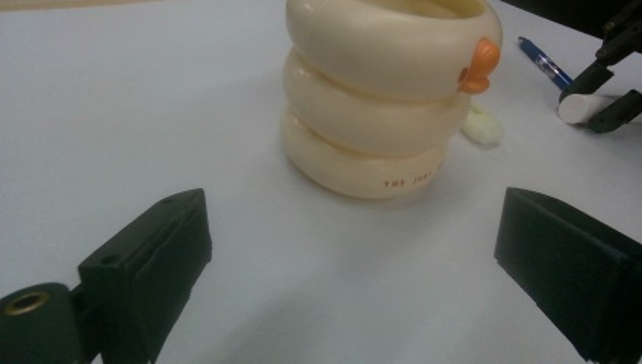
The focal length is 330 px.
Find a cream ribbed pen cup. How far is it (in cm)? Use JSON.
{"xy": [391, 61], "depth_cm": 12.8}
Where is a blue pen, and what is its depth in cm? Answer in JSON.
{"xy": [533, 52], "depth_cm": 37.2}
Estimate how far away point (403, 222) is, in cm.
18.6
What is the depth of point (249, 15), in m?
0.35
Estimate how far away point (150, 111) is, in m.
0.22
